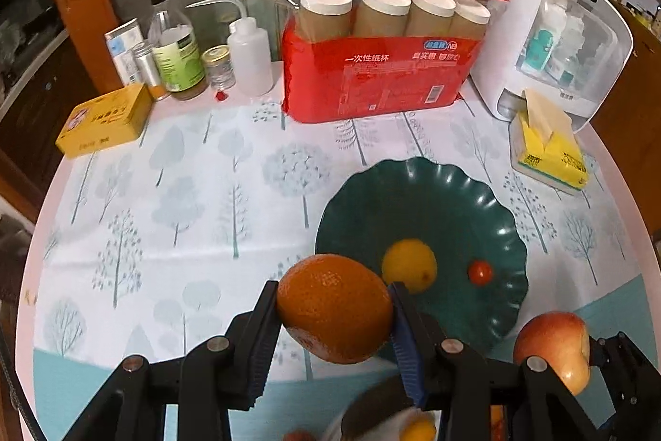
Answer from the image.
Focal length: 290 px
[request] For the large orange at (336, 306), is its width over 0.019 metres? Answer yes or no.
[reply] yes
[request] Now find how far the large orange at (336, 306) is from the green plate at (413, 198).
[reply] about 0.267 metres
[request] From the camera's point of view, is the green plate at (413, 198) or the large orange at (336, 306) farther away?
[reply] the green plate
